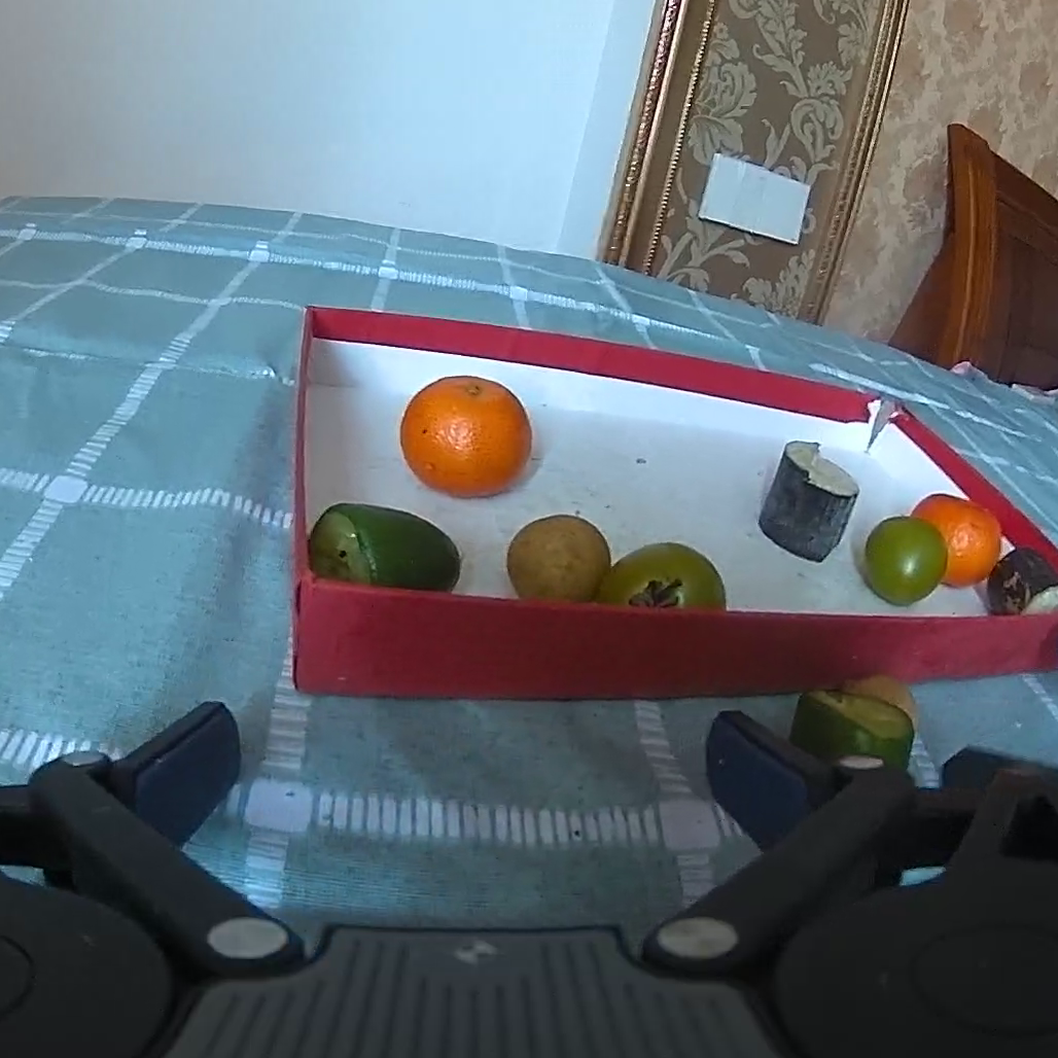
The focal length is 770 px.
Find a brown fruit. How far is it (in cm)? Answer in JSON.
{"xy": [557, 559], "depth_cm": 20.1}
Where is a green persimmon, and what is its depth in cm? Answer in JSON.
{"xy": [661, 578], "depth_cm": 18.7}
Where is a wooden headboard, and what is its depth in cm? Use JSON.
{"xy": [1038, 282], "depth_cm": 109.5}
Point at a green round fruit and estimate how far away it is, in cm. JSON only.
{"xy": [905, 559], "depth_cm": 25.2}
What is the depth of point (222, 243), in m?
0.492
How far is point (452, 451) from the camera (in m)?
0.243
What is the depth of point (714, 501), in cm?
30.1
